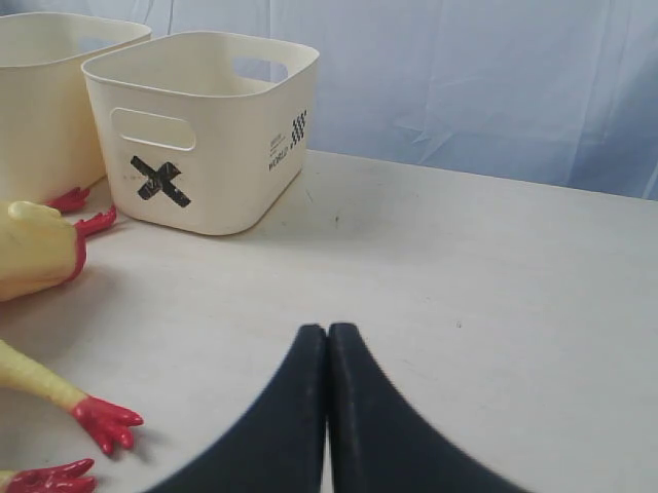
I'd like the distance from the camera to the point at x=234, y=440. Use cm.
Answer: About 7.2 cm from the camera.
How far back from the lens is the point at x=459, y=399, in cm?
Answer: I'd estimate 34.8 cm.
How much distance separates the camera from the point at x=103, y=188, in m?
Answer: The point at x=103, y=188 sits about 0.559 m away.
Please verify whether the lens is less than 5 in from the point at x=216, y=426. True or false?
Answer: false
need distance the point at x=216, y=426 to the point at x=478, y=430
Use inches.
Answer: ~6.5 in
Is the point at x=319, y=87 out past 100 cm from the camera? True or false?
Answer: false
